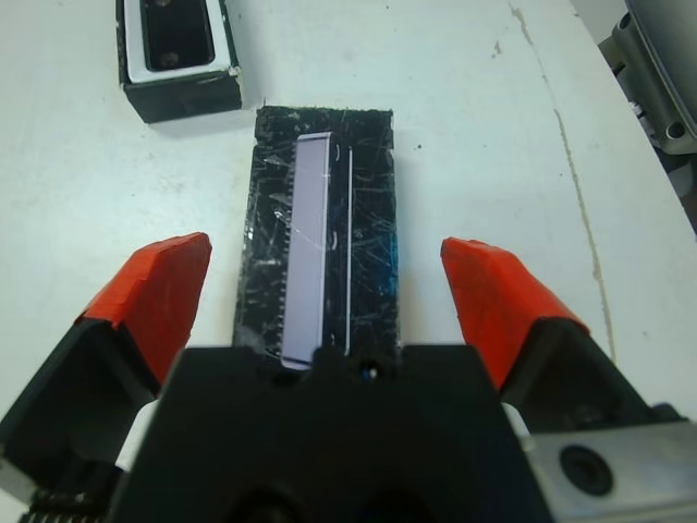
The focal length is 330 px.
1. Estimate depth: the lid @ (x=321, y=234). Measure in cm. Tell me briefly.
Roughly 11.2 cm from the viewpoint.
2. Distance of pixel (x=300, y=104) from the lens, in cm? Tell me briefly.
Roughly 15.8 cm from the viewpoint.
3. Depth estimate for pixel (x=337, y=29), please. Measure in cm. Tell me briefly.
Close to 17.0 cm.
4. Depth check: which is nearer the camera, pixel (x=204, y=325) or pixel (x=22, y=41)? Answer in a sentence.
Pixel (x=204, y=325) is nearer.
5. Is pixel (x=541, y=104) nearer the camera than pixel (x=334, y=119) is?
nope
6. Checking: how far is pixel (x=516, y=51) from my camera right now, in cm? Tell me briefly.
Approximately 16.8 cm.
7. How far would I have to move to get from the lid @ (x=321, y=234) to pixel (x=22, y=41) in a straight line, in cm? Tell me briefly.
Straight line: 20.5 cm.
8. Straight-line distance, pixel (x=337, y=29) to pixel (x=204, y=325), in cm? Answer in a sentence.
That's roughly 16.2 cm.
